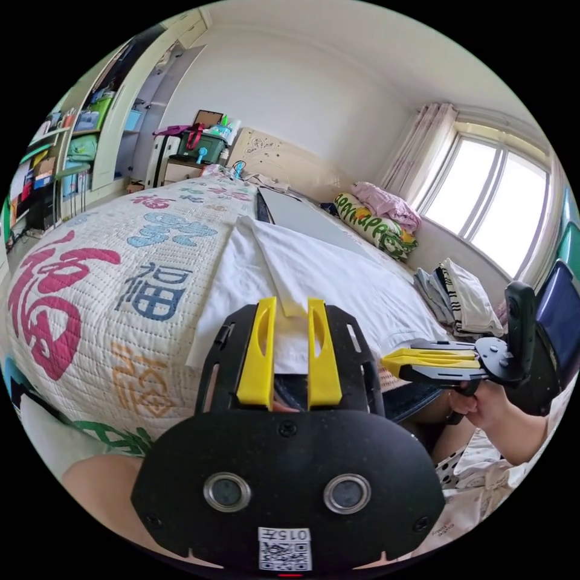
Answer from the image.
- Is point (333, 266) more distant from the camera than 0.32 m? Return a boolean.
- true
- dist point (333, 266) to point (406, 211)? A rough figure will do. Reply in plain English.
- Somewhere around 2.05 m.
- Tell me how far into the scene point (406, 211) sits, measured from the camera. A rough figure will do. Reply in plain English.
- It's about 1.72 m away.
